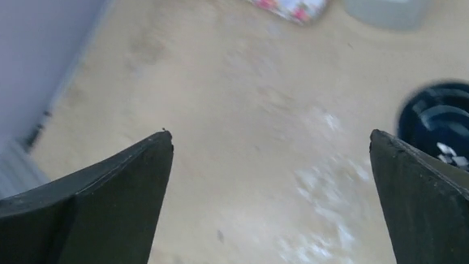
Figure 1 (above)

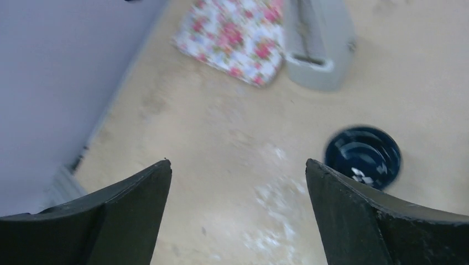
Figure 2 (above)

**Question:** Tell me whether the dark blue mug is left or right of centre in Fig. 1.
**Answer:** Right

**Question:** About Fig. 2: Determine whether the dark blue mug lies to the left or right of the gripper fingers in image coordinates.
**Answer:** Right

